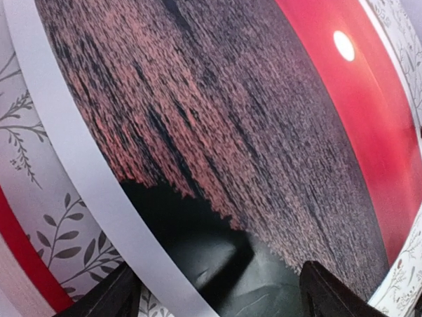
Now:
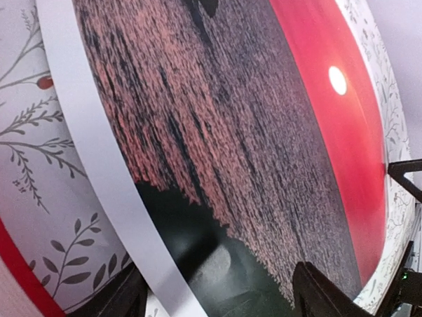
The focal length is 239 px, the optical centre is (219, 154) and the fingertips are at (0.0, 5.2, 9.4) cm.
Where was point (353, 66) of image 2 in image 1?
[360, 29]
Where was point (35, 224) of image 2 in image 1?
[30, 199]
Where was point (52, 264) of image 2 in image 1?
[45, 238]
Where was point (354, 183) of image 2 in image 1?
[374, 155]
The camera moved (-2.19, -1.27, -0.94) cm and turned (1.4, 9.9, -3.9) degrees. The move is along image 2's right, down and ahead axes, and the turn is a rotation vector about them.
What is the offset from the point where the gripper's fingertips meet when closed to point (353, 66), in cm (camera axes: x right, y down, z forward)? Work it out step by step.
Match in image 1: (360, 29)
Lens distortion: too large to triangulate
Depth ≈ 21.6 cm
Right of the camera ≈ 14.3 cm
Down from the camera ≈ -9.3 cm
From the fingertips = (right, down, depth) - fingertips = (14.3, -9.3, 21.6) - (0.0, 5.2, 9.4) = (14.3, -14.5, 12.2) cm
Is that point where the fingertips would close? no
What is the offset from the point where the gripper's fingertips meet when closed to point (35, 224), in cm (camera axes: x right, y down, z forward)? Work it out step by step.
Match in image 1: (30, 199)
Lens distortion: too large to triangulate
Depth ≈ 7.4 cm
Right of the camera ≈ -7.4 cm
Down from the camera ≈ 2.8 cm
From the fingertips = (right, down, depth) - fingertips = (-7.4, 2.8, 7.4) - (0.0, 5.2, 9.4) = (-7.4, -2.4, -2.0) cm
Is that point where the fingertips would close? no
